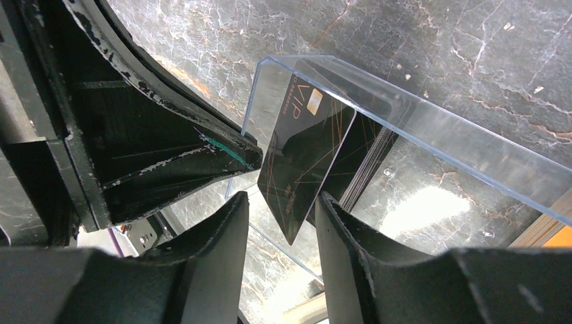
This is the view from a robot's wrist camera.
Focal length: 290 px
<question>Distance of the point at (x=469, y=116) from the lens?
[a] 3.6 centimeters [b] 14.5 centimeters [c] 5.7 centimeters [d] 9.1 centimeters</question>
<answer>b</answer>
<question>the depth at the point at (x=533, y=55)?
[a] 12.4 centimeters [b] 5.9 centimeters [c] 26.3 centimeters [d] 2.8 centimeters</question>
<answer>a</answer>
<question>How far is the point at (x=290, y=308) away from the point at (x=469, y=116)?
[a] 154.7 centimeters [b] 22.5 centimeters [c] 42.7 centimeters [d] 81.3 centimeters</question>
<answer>b</answer>
